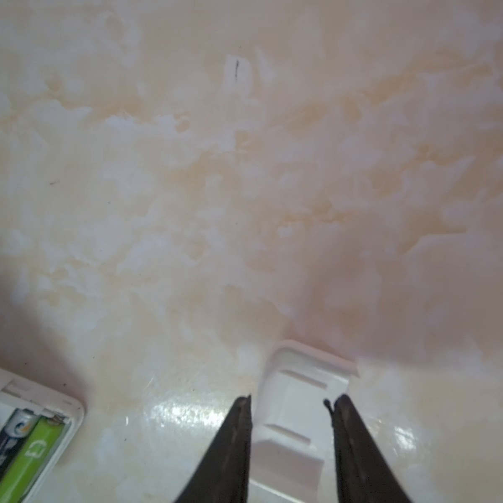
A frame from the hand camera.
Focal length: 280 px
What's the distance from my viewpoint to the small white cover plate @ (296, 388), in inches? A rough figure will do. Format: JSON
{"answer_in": 5}
